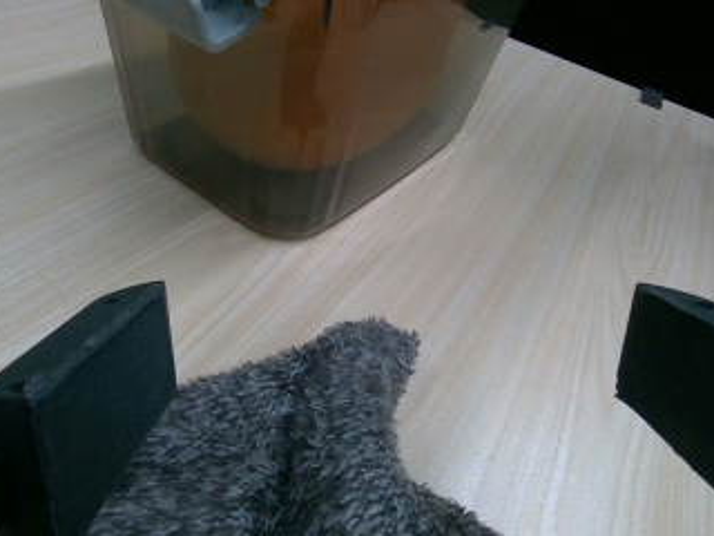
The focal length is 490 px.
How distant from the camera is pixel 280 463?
5.29 inches

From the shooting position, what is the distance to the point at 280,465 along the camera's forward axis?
13.3 cm

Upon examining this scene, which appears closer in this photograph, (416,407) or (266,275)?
(416,407)

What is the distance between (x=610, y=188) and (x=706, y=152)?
6.18 inches

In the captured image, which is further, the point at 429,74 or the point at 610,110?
the point at 610,110

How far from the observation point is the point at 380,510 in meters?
0.107

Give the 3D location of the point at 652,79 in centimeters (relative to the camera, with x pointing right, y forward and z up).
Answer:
(33.9, 55.6, 21.7)

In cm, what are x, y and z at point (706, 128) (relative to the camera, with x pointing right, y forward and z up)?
(33.6, 46.6, 13.4)

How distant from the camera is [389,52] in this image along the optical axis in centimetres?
19.5

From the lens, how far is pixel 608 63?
573mm

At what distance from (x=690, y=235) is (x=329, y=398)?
296mm

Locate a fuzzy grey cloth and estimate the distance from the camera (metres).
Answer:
[304,445], 0.130 metres

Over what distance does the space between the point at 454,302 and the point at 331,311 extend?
0.060m

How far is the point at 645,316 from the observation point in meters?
0.082

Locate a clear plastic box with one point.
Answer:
(304, 168)

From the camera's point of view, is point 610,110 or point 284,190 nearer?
point 284,190

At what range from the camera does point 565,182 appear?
13.16 inches

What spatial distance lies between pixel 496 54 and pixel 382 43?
145 mm

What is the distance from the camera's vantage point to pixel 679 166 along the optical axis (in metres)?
0.390
